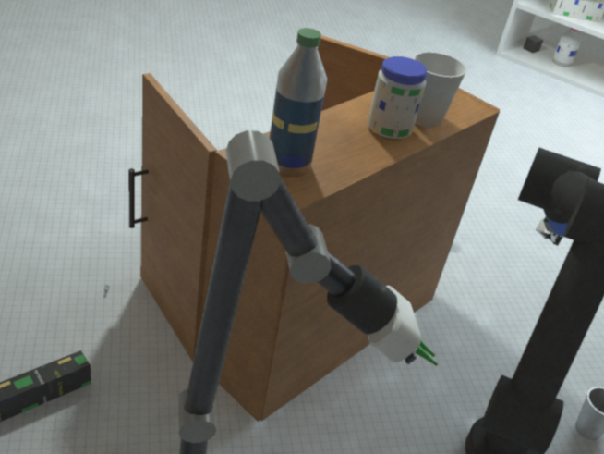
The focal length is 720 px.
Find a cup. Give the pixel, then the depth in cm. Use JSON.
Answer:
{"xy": [597, 421], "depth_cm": 126.9}

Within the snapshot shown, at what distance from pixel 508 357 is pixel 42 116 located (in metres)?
1.29

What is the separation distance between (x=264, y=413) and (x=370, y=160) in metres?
0.47

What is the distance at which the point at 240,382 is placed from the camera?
1.22 meters

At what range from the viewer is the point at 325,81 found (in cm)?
94.2

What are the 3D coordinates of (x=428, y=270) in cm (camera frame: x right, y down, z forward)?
(24.8, 8.5, 142.4)

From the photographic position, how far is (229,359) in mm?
1223

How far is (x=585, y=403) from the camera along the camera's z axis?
1287mm

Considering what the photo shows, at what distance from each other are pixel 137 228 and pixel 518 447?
0.89 meters

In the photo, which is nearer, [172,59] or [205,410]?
[205,410]

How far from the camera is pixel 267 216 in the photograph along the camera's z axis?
811 mm

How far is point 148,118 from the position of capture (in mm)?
1206

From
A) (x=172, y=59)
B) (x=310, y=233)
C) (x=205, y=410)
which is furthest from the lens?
(x=172, y=59)

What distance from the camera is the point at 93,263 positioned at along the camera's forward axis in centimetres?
147.3

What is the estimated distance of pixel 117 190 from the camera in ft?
5.50

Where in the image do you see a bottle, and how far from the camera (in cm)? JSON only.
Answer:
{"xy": [298, 105], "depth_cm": 93.9}

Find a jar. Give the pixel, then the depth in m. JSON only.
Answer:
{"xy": [397, 97], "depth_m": 1.078}

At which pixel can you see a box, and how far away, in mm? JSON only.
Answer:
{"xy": [32, 388], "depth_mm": 1159}

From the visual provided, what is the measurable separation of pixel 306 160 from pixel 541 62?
1.85m

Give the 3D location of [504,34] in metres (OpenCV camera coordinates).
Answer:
(0.713, -0.676, 2.555)
